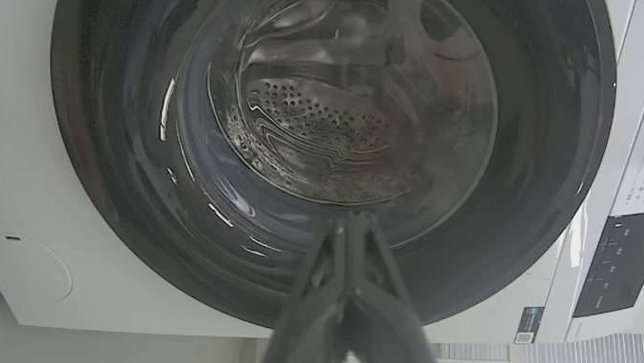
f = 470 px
Input: What distance is the spot at pixel (x=593, y=77) from the camera at? Give it in centimetres. No need to be exact.
Output: 38 centimeters.
Input: Could you estimate how far the spot at pixel (x=355, y=173) is from the camera? Give it in centimetres. No need to be exact.
Output: Around 55 centimeters.
Input: Need the farther of the spot at pixel (x=326, y=27) and the spot at pixel (x=64, y=9) from the camera.
Output: the spot at pixel (x=326, y=27)
